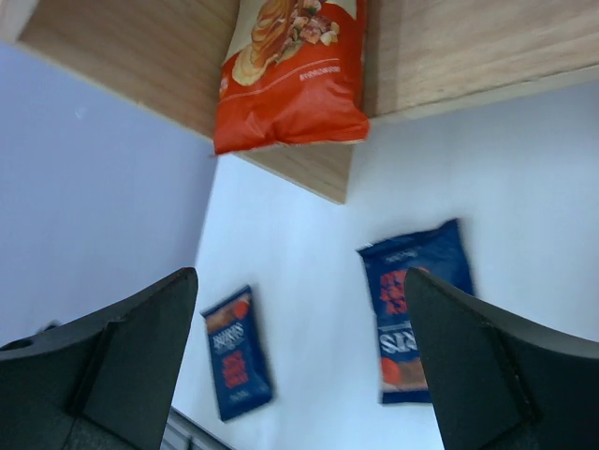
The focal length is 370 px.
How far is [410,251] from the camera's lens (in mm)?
435

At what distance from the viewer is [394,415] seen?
0.428 m

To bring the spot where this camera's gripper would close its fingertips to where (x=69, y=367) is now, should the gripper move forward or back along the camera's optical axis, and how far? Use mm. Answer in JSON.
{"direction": "back", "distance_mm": 80}

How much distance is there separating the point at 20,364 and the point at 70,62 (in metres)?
0.311

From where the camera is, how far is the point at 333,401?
0.487 m

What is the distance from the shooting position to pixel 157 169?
30.54 inches

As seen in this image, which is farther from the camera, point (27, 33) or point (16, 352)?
point (27, 33)

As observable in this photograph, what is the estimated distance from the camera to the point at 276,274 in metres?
0.619

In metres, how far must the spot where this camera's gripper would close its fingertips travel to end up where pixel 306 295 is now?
0.424

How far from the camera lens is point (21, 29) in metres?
0.257

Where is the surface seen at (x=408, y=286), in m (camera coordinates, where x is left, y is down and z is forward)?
(-0.042, 0.023, 0.146)

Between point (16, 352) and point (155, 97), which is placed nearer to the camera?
point (16, 352)

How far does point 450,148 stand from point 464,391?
1.390 ft

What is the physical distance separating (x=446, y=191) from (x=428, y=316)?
368mm

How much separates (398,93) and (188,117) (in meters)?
0.208

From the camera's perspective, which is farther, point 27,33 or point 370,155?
point 370,155

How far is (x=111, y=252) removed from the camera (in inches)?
27.82

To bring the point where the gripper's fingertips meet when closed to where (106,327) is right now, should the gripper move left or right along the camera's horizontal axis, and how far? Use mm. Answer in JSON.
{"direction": "left", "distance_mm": 45}

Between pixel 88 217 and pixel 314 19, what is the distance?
592 mm

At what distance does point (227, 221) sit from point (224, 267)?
9.5cm

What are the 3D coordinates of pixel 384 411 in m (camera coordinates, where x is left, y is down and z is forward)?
(-0.097, 0.219, 0.438)

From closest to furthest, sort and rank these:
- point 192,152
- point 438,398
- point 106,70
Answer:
point 438,398, point 106,70, point 192,152

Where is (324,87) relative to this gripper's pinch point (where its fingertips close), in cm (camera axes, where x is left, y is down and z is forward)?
(-1.7, -12.2, 11.5)

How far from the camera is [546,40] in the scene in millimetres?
211

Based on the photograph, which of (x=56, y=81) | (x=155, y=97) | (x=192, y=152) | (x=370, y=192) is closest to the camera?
(x=155, y=97)

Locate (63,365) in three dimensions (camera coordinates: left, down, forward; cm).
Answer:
(4.5, 2.5, 6.8)

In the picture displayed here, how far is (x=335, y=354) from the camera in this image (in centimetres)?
50.3
